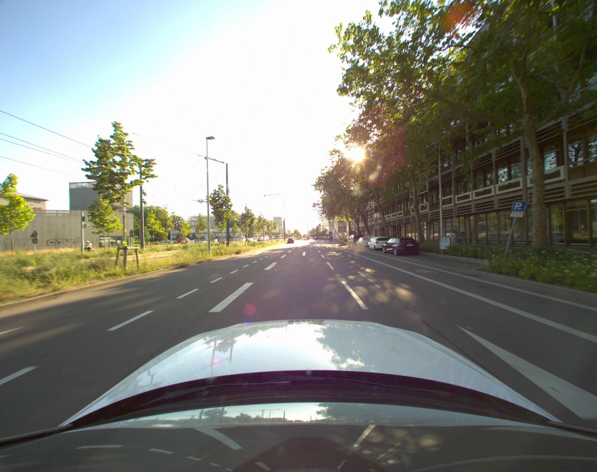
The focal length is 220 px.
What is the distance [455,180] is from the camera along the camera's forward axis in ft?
77.2

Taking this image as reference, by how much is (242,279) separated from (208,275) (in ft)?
6.03

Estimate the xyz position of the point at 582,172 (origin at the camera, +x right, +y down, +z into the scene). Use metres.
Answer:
(17.06, -3.71, 13.62)

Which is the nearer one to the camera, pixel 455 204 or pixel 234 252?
pixel 234 252

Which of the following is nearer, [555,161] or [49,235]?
[555,161]

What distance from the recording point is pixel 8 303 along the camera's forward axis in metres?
4.76

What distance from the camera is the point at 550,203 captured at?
15.7 meters

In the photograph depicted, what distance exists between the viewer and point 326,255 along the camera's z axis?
1862 centimetres

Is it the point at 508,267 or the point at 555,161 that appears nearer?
the point at 508,267

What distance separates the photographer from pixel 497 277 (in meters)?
8.15

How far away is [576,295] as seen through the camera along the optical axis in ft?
18.7

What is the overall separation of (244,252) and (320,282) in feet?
53.4

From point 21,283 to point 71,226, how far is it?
4413 centimetres

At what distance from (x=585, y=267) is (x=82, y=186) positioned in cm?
6550

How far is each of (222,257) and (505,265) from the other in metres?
15.9

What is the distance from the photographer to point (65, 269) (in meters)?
7.74

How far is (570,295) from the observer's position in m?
5.70

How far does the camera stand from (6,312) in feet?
14.8

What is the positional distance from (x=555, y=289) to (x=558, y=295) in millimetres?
768

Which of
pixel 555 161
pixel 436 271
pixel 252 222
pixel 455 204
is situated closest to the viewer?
pixel 436 271

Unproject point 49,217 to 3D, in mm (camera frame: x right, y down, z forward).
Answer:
(-38273, -2556, 33754)

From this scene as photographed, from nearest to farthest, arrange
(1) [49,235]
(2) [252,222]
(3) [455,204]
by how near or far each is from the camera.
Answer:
(3) [455,204]
(2) [252,222]
(1) [49,235]

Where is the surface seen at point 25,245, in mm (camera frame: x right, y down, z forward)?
(-38424, 1480, 30956)
